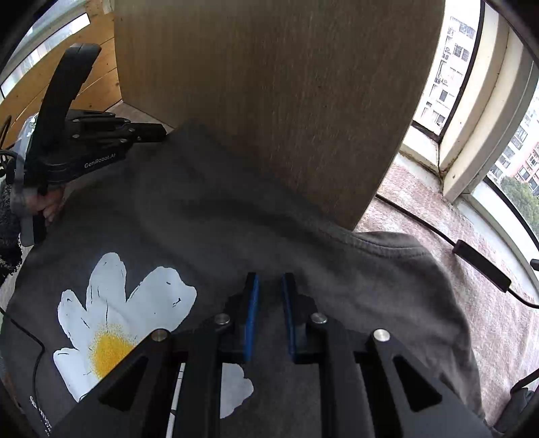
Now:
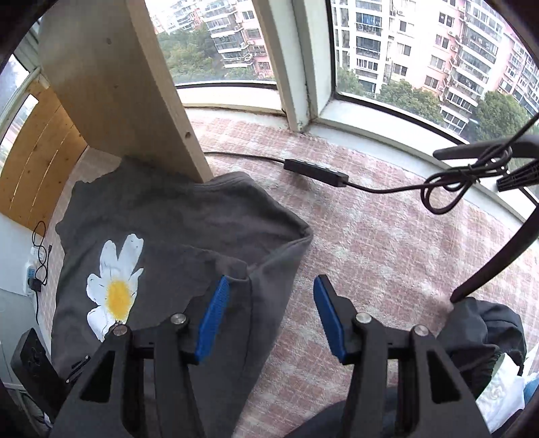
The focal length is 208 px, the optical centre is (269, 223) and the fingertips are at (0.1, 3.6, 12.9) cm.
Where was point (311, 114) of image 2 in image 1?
[466, 189]
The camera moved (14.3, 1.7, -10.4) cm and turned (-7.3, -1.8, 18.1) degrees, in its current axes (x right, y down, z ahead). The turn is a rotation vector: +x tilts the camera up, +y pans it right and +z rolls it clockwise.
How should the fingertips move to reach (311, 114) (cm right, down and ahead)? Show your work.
In image 1: (466, 189)
Lens distortion: too large to triangulate
Depth by eye ≈ 23.6 cm
Right of the camera ≈ 5.4 cm
Down from the camera ≈ -13.8 cm
Offset = (right, down, depth) - fingertips = (5.4, -13.8, 23.6) - (0.1, 3.6, 12.9) = (5.3, -17.4, 10.7) cm
Between the fingers? no
